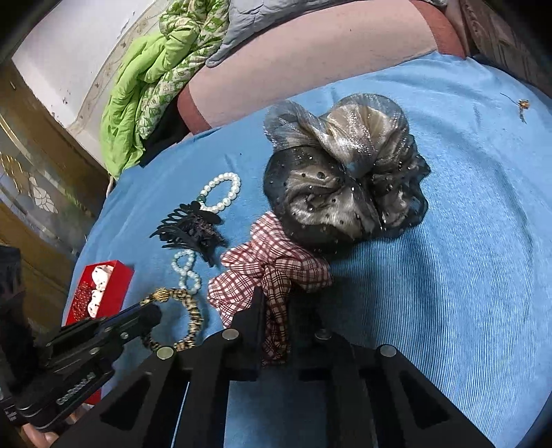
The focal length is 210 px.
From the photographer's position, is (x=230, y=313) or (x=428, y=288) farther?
(x=230, y=313)

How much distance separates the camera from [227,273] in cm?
13.2

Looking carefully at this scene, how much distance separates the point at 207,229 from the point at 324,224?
122mm

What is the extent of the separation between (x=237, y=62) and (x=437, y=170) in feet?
1.564

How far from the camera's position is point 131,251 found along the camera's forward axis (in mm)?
320

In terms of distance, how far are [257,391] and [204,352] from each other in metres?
0.072

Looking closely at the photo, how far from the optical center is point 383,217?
101 millimetres

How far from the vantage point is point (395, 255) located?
0.117 meters

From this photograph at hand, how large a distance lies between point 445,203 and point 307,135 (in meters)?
0.109

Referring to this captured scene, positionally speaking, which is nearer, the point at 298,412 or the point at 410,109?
the point at 298,412

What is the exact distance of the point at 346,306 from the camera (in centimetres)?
11.7

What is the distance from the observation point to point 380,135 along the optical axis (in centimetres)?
8.2

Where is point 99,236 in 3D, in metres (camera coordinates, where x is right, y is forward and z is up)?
(-0.549, 0.514, 0.009)

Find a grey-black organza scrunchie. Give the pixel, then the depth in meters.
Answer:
(345, 186), 0.089 meters

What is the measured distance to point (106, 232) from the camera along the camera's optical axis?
480 mm

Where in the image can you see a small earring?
(523, 105)

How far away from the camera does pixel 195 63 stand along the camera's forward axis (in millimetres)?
384

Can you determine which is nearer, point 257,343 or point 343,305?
point 257,343

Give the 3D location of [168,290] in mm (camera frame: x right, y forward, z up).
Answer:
(-82, 152, -41)

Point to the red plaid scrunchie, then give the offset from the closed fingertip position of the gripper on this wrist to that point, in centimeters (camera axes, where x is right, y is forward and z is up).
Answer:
[269, 262], offset (-0.3, -0.4, 2.3)
